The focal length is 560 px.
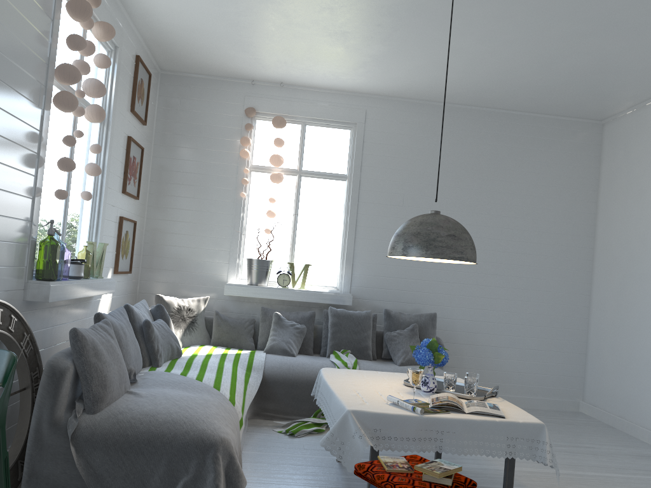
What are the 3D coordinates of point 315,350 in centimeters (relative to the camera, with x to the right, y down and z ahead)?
(-11, 109, 637)

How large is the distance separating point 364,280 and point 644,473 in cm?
343

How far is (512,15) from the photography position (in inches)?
182

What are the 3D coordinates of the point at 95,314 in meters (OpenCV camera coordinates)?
(-1.62, 0.43, 3.97)

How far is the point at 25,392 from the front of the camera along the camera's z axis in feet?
11.3

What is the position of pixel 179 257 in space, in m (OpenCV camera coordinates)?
(-1.74, 0.03, 6.70)

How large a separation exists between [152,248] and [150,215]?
0.39 m

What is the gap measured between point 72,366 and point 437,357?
2213mm

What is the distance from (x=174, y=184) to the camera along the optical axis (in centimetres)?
672

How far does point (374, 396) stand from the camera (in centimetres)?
349

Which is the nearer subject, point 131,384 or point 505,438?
point 505,438

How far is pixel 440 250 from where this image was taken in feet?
11.3

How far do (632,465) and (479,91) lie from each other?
4138mm

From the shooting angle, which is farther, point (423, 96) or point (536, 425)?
point (423, 96)

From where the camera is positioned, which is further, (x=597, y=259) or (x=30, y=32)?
(x=597, y=259)

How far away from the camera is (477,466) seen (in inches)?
178

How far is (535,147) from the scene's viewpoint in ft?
23.3

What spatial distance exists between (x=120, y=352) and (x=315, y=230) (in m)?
3.56

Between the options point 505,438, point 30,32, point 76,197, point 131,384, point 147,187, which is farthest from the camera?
point 147,187

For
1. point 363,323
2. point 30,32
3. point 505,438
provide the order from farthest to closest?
point 363,323 > point 30,32 > point 505,438

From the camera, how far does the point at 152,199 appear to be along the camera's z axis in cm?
670

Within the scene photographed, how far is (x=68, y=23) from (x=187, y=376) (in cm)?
278

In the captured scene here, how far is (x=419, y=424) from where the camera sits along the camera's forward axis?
3.04 metres
